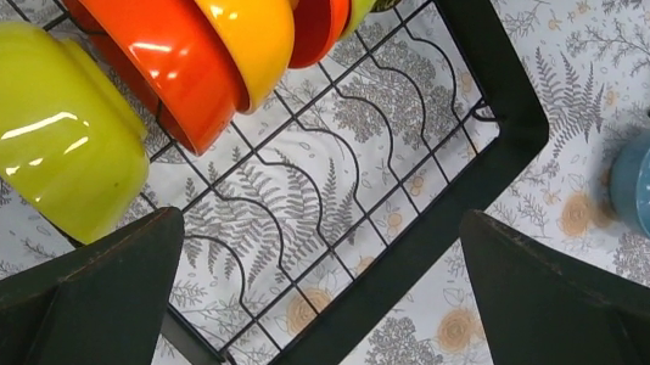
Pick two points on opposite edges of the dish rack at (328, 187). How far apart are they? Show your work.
True size ≈ 27.8 cm
Edge pixels: (181, 278), (523, 67)
Size in the image = sqrt((523 - 181)^2 + (278 - 67)^2) = 402 px
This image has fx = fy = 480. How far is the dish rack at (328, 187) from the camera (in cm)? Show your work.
Distance = focal length * true size / size in the image = 480 * 27.8 / 402 = 33.2 cm
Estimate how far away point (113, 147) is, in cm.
19.6
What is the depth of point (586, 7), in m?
0.444
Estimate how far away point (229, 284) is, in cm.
33.7
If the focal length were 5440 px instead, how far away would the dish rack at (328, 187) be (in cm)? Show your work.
Distance = focal length * true size / size in the image = 5440 * 27.8 / 402 = 376.2 cm
